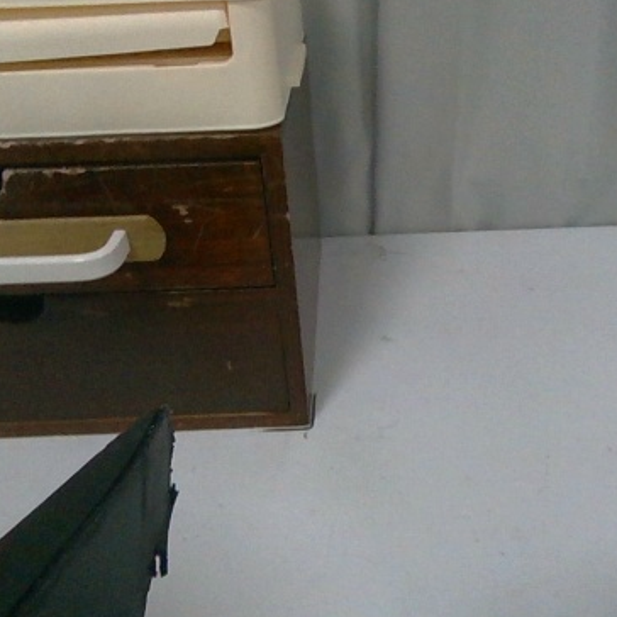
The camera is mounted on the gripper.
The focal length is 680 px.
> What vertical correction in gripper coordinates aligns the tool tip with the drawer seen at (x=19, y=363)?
The up/down move of the end effector in its own frame that lines it up with the drawer seen at (x=19, y=363) is 8.1 inches down.
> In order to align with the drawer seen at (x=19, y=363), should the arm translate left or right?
The drawer seen at (x=19, y=363) lies to the gripper's left.
